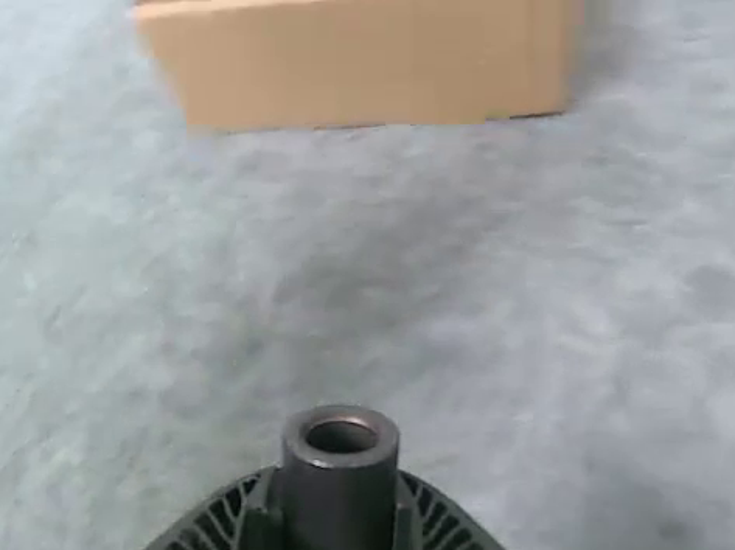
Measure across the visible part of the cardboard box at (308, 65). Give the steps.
Physical span ≈ 18.2 cm
Opposite edges: (160, 65), (569, 65)
Span in the image = 569 - 160 = 409 px
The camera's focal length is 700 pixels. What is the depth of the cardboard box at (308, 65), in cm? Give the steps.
Depth = focal length * physical span / span in the image = 700 * 18.2 / 409 = 31.1 cm
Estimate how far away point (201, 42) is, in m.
0.308
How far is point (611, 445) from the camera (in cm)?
23.3
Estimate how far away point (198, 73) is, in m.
0.324
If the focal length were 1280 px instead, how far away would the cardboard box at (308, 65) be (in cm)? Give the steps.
Depth = focal length * physical span / span in the image = 1280 * 18.2 / 409 = 57.0 cm
